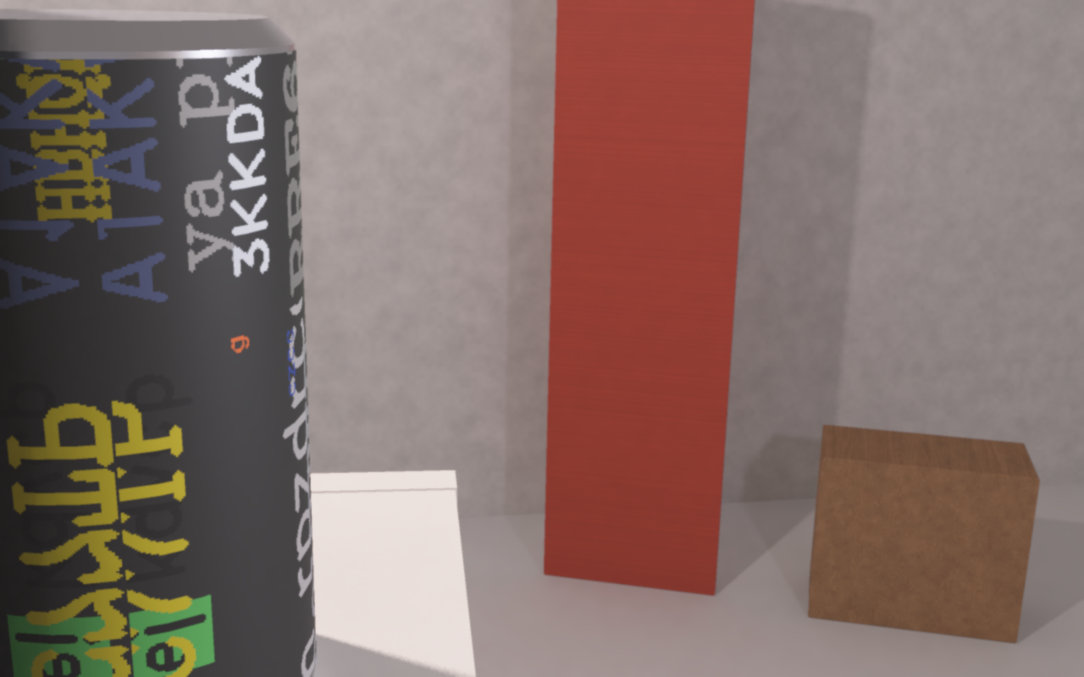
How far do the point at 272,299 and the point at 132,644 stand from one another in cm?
5.8

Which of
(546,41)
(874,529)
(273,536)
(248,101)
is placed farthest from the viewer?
(546,41)

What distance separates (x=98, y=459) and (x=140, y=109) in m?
0.052

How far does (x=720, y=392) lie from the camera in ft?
9.371

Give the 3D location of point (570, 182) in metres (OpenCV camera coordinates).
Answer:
(0.065, -0.358, 2.802)

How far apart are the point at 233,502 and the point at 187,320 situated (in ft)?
0.104

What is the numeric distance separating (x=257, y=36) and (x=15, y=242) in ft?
0.153

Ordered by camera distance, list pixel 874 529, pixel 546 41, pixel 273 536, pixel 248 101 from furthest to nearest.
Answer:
pixel 546 41
pixel 874 529
pixel 273 536
pixel 248 101

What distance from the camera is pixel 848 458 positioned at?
109.85 inches

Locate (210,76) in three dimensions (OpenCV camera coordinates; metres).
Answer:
(-0.048, -0.038, 0.176)

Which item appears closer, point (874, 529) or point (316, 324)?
point (874, 529)

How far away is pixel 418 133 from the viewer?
10.152 feet

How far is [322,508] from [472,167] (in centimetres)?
287.7

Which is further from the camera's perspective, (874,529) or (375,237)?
(375,237)

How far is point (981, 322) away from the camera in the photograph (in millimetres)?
3532

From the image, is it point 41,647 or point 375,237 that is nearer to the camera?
point 41,647

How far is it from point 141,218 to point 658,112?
2607 mm

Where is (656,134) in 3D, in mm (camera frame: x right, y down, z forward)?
(256, -454, 2730)

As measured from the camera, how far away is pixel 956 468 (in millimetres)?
2744

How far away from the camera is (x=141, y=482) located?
184 millimetres

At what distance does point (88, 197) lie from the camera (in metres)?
0.170

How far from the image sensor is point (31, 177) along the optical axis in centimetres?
16.8

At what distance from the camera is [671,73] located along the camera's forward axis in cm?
268.7
